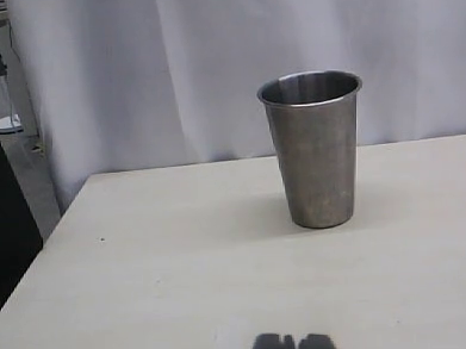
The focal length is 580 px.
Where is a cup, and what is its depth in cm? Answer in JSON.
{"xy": [311, 148], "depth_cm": 48.3}
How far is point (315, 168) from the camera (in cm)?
49.4
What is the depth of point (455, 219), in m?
0.523
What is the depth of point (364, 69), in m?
0.647
